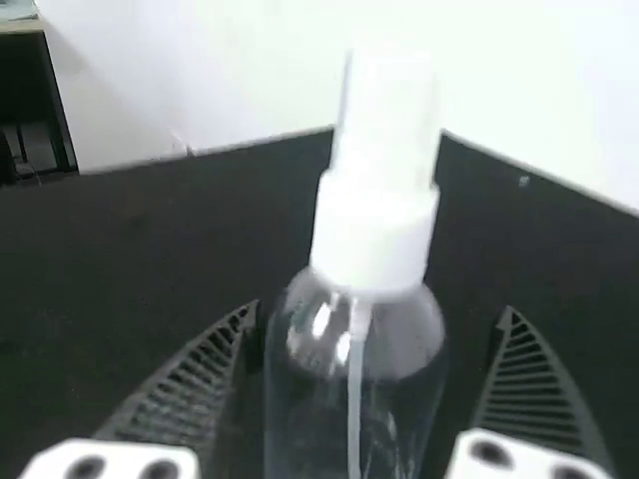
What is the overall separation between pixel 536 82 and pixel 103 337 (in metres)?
0.35

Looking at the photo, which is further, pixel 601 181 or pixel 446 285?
pixel 601 181

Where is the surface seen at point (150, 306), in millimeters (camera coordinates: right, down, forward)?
(-81, 35, 225)

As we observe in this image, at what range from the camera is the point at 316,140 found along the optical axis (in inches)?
14.96

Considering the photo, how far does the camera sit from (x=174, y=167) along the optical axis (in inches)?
13.48

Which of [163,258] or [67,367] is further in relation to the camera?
[163,258]

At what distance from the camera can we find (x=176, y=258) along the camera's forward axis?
10.05 inches

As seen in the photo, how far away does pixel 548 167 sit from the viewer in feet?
1.22

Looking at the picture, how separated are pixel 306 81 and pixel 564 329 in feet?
1.62

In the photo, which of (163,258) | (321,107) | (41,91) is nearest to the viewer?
(163,258)

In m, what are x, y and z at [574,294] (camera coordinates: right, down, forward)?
(0.132, 0.029, 0.230)

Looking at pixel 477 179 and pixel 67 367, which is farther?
pixel 477 179

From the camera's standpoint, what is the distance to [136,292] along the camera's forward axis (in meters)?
0.23

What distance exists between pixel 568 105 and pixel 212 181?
0.27 metres

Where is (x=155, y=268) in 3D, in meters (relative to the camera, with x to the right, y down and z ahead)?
(-0.086, 0.018, 0.249)

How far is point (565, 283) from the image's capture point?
9.33 inches

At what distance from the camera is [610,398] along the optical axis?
7.04 inches

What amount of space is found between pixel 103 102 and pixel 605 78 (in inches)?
52.36

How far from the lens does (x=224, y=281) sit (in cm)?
23.9

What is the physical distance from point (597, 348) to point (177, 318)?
19.2cm

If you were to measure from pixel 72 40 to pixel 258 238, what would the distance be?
1.25 meters

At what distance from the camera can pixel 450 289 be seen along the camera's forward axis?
23.5 centimetres

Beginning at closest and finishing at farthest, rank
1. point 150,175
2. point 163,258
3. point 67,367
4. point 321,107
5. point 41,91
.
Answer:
1. point 67,367
2. point 163,258
3. point 150,175
4. point 321,107
5. point 41,91
